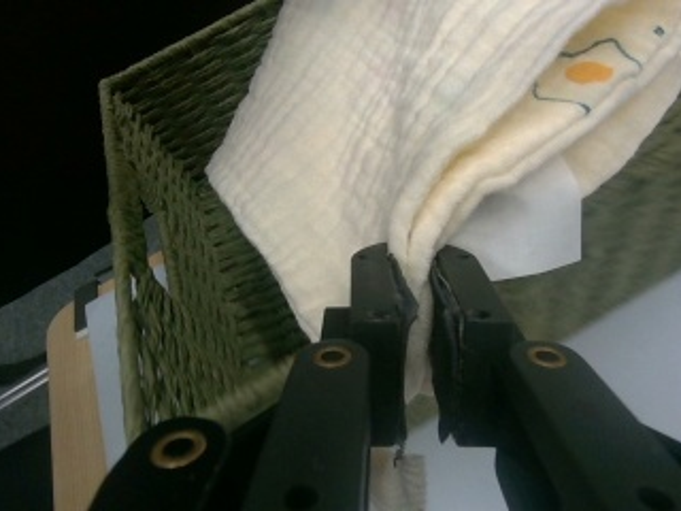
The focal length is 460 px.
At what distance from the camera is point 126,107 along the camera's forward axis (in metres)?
0.32

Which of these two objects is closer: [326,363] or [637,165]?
[326,363]

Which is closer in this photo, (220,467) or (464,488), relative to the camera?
(220,467)

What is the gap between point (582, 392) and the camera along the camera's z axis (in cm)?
6.0

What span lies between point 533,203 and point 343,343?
0.07 metres

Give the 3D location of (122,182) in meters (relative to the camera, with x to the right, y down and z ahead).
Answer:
(-0.110, -0.037, 0.240)

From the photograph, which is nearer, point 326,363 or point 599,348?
point 326,363

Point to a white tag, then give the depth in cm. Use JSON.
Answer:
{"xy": [537, 228], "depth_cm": 12.2}

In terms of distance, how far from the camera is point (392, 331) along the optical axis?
7.9 cm

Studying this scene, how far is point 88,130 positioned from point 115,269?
83.1 cm

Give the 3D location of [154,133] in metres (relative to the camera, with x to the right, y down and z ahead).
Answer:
(-0.134, -0.088, 0.341)

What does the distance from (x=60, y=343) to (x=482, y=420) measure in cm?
38.8

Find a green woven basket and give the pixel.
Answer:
(173, 288)

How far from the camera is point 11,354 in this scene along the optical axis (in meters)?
1.30

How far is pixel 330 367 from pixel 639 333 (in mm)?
224

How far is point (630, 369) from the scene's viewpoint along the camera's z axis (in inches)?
8.66

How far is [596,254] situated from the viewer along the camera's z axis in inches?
7.17

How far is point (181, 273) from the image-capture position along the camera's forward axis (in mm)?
264

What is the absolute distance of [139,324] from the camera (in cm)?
18.4
